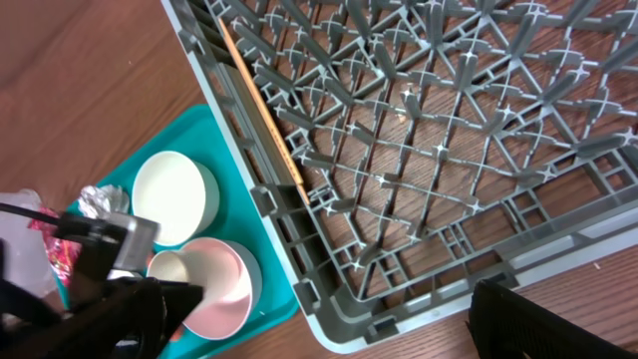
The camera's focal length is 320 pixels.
**How far left/right must the TCP travel to sit in line with the bowl at (x=175, y=188) (cm)? Digits only. Count right as positive.**
-18.3

**How far left/right must the TCP travel to sit in line with the teal plastic tray at (x=191, y=136) (cm)? Digits only. Positive means right.**
-17.7

**How far should I advance the hand so its fingertips are level with the teal plastic tray at (x=191, y=136) (cm)? Digits only.**
36.5

**How far does the arm still need to advance before the fingertips are even with the bowl at (x=175, y=188) (cm)? Digits only.**
30.0

